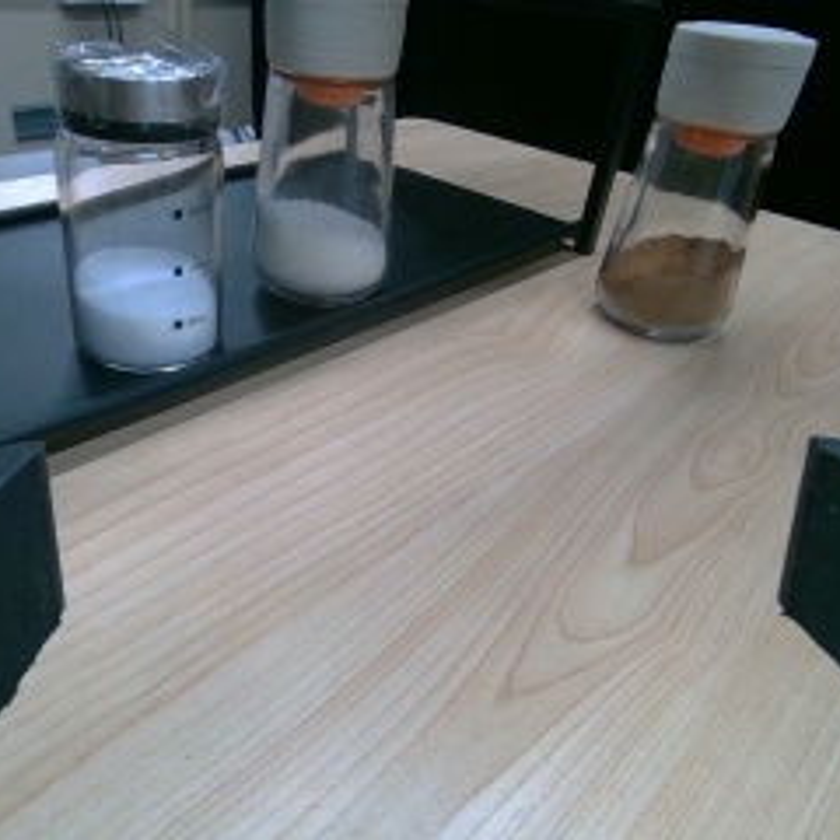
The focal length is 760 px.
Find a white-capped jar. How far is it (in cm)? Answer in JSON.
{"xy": [733, 64], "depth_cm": 31.3}
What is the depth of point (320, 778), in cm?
17.4
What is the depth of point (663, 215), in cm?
36.0
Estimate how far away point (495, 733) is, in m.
0.185
